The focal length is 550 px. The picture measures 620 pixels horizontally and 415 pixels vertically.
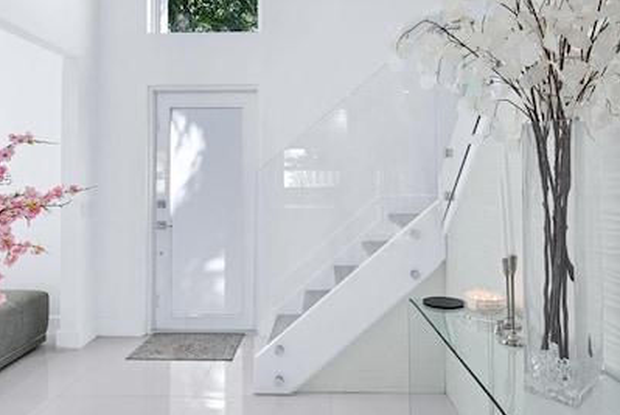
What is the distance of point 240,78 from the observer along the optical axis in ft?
16.1

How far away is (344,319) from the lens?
3366 mm

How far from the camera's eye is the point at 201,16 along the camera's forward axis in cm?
515

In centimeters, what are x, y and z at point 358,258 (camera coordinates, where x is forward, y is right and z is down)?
(357, 31, 33)

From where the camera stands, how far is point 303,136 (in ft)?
11.8

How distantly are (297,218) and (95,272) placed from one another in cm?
231

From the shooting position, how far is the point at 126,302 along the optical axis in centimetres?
492

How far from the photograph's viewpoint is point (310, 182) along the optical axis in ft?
11.8

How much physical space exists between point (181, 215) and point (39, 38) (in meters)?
1.88

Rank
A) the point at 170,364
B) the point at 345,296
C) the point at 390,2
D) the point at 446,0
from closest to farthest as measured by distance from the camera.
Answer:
the point at 446,0, the point at 345,296, the point at 170,364, the point at 390,2

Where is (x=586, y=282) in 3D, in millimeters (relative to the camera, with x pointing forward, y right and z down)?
(1227, 607, 163)

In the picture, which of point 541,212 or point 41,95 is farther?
point 41,95

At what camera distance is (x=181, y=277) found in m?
5.05

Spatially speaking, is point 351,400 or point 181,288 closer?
point 351,400

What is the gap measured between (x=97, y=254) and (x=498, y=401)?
14.1ft

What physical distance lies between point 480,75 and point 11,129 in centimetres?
492

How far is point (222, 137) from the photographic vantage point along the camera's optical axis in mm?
5039

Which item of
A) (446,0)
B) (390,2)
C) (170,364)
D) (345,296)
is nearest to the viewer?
(446,0)

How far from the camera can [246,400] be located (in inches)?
133

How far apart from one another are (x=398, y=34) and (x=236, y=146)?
390cm

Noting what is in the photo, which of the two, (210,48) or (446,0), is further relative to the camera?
(210,48)

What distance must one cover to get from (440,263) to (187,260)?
2559 mm

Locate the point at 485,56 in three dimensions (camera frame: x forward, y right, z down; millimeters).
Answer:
(1163, 373, -320)
